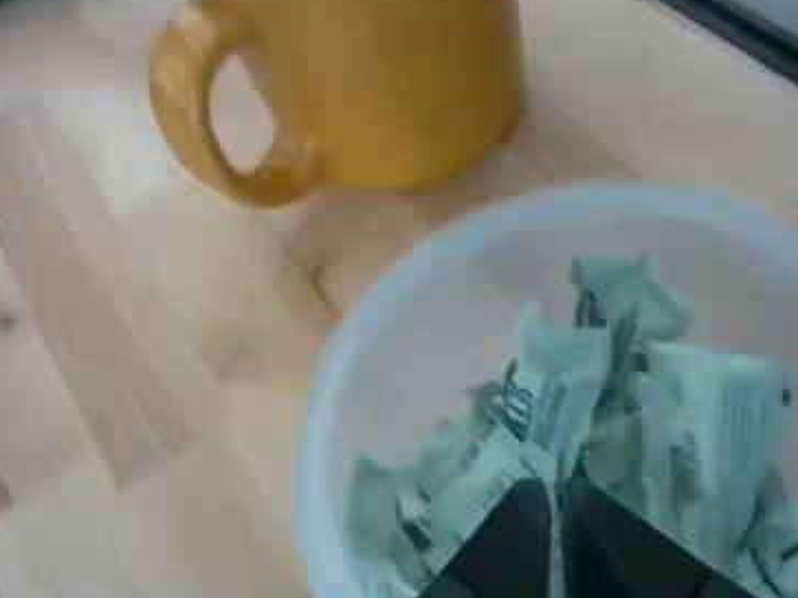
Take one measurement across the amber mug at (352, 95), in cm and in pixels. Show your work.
Physical span ≈ 12.4 cm
Endpoints: (148, 95), (519, 95)
Span in pixels = 519 - 148 = 371 px
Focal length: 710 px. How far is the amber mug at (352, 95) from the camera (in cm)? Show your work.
Depth = focal length × physical span / span in pixels = 710 × 12.4 / 371 = 23.7 cm
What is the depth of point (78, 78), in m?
0.323
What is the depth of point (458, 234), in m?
0.140
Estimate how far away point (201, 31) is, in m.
0.199
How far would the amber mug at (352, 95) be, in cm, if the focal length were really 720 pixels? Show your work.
Depth = focal length × physical span / span in pixels = 720 × 12.4 / 371 = 24.1 cm
